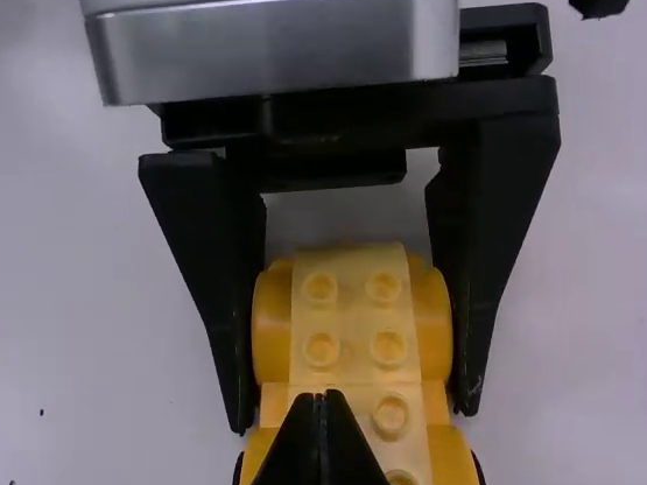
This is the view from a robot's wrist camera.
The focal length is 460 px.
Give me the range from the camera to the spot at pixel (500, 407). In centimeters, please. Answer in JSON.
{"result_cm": 13.8}
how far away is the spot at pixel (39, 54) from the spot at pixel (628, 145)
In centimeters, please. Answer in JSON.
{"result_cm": 28.8}
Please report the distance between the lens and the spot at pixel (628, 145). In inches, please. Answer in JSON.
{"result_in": 7.5}
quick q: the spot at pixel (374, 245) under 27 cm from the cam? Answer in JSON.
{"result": true}
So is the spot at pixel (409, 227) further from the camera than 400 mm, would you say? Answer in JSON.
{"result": false}
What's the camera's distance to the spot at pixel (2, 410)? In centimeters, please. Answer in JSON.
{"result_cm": 14.3}
